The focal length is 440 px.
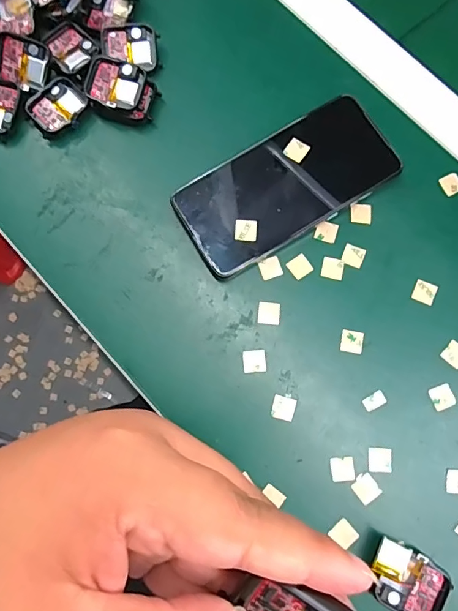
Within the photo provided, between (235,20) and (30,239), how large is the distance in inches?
9.81

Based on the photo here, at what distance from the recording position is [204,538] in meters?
0.121

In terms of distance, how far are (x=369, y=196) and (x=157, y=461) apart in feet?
0.914

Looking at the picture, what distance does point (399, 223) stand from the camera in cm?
33.5

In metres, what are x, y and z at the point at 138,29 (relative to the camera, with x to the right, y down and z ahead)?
(-0.072, -0.219, 0.349)

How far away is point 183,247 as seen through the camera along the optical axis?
1.090ft

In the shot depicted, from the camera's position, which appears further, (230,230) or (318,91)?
(318,91)

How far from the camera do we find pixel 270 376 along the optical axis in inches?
12.33

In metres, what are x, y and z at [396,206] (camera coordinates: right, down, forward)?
(0.129, -0.076, 0.337)

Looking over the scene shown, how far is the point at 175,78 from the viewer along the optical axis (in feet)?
1.179

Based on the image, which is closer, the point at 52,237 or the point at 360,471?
the point at 360,471

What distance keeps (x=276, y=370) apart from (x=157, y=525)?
0.666 feet

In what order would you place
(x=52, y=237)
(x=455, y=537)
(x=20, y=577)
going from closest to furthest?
(x=20, y=577), (x=455, y=537), (x=52, y=237)

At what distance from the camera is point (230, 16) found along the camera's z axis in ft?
1.215

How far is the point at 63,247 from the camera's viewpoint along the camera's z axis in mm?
332

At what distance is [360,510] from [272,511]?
0.639 feet

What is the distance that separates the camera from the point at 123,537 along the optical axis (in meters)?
0.119

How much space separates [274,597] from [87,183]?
302mm

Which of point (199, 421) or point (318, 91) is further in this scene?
point (318, 91)

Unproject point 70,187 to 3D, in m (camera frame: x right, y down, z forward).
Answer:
(-0.123, -0.092, 0.341)

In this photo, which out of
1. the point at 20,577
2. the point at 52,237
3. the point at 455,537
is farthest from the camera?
the point at 52,237

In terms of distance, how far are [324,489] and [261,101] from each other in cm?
30.4

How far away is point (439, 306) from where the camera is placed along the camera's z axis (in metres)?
0.322
